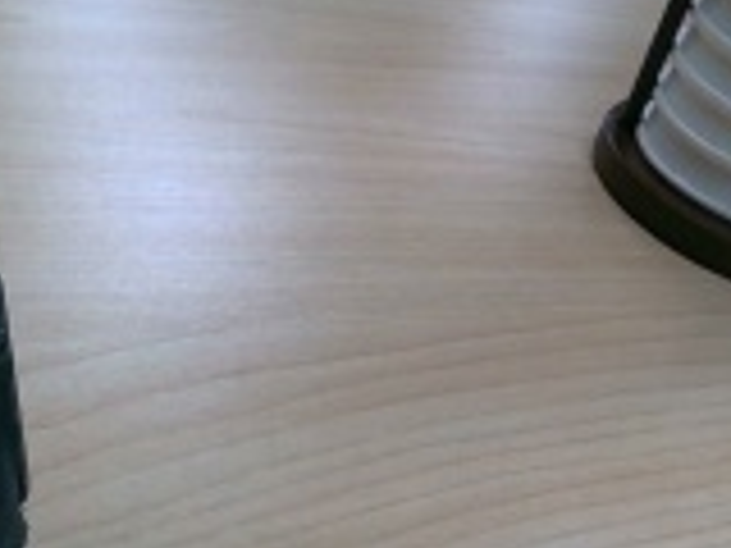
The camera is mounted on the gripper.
**Depth estimate for point 198,463, please. (Unit: centimetres) Tell me briefly.**
The image puts point 198,463 at a depth of 18.6 cm.

**I want to know how far point 280,449 is from the camera. (Unit: centimetres) Tell me briefly.**
Measured from the camera, point 280,449 is 19.4 cm away.

**What's the distance to point 422,34 from the camera position (centimetres)? Tell me briefly.**
In camera coordinates, point 422,34 has a depth of 38.2 cm.

**What's the spatial distance between point 198,463 and point 422,34 (centimetres)? Answer in a sentence.**
The actual distance between point 198,463 and point 422,34 is close to 23.9 cm.

**is point 573,367 closer than 40 cm to the camera
Answer yes or no.**
yes

**Tell me how far into the scene point 701,509 sits, measured from the camera. (Unit: centimetres) Tell me briefly.**
In camera coordinates, point 701,509 has a depth of 20.9 cm.

